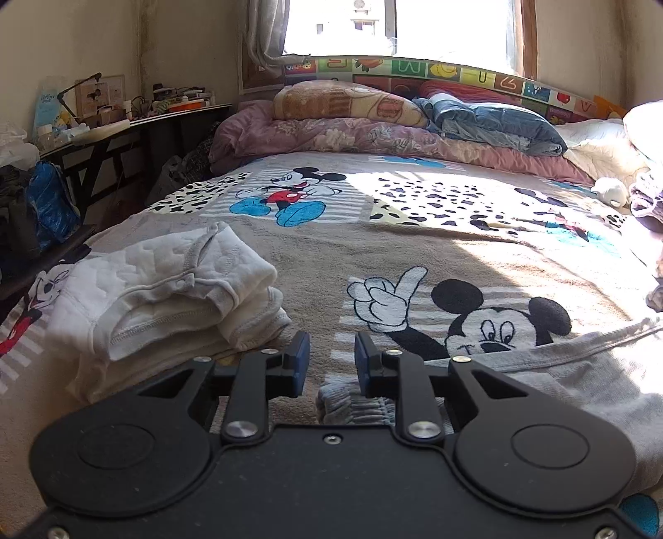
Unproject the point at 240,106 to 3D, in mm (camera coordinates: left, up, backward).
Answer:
(457, 795, -1338)

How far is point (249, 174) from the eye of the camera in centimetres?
79.2

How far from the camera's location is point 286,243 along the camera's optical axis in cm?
42.0

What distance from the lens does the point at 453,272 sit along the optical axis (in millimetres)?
356

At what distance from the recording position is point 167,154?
151.7 centimetres

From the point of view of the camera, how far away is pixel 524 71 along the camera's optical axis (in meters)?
1.128

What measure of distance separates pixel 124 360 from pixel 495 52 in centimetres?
187.1

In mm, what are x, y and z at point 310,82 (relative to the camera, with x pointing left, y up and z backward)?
(95, 771, -1128)

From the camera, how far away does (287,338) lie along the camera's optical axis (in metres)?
0.262

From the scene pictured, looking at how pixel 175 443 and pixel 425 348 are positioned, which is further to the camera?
pixel 425 348

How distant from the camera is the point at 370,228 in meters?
0.467

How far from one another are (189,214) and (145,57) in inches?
65.49

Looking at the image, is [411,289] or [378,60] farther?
[378,60]

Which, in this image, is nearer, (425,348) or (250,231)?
(425,348)

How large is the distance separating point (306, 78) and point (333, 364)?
1.427 m

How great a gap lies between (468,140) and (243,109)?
1025 millimetres

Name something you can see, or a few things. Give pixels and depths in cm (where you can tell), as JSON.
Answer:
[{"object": "window", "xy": [398, 24]}, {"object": "folded white quilted garments", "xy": [165, 298], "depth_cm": 23.2}]

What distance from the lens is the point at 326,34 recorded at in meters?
1.220
